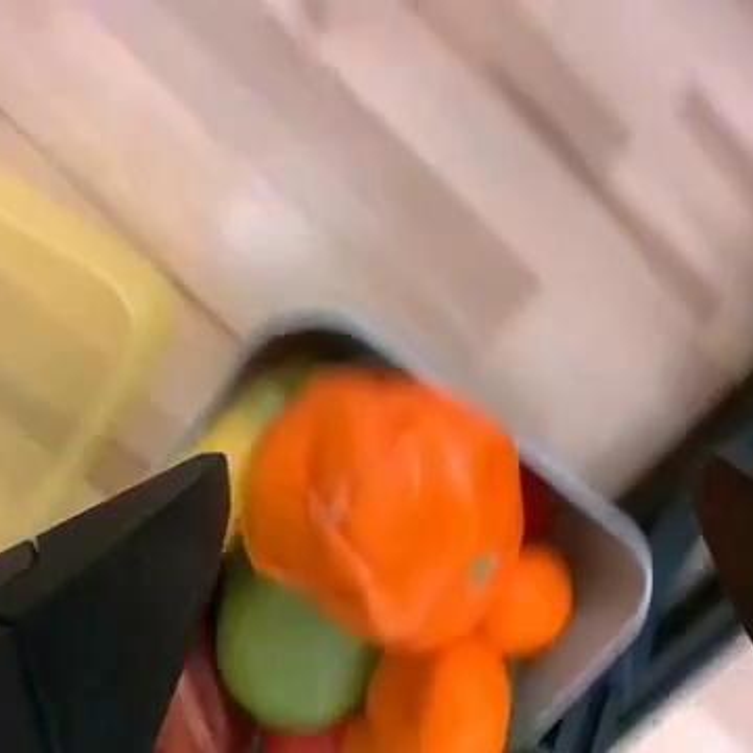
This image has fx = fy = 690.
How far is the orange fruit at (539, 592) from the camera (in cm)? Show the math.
True span ~ 3.2 cm
Opposite edges: (507, 653), (559, 555)
Span in pixels = sqrt((559 - 507)**2 + (653 - 555)**2) = 111 px
Distance from the camera = focal length * true span / span in pixels = 690 * 3.2 / 111 = 19.9 cm
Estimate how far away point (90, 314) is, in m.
0.252
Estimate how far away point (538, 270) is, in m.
0.254
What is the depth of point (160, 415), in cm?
26.2
